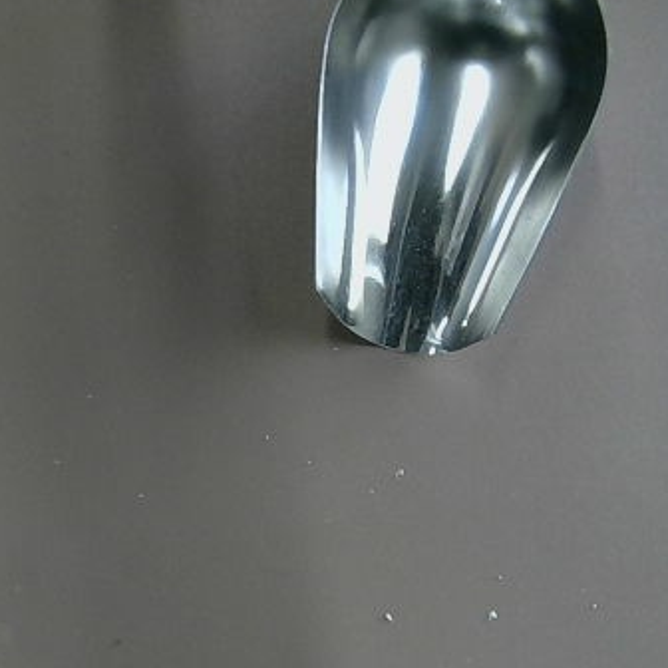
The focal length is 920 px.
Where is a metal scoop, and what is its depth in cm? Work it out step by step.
Pixel: (466, 56)
Opposite edges: (318, 143), (574, 157)
Size in pixels = sqrt((574 - 318)^2 + (157 - 143)^2) = 256 px
Actual size ≈ 8.8 cm
Depth = focal length * actual size / size in pixels = 920 * 8.8 / 256 = 31.6 cm
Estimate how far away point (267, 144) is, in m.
0.356
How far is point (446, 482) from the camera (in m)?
0.349
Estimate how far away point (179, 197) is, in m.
0.358
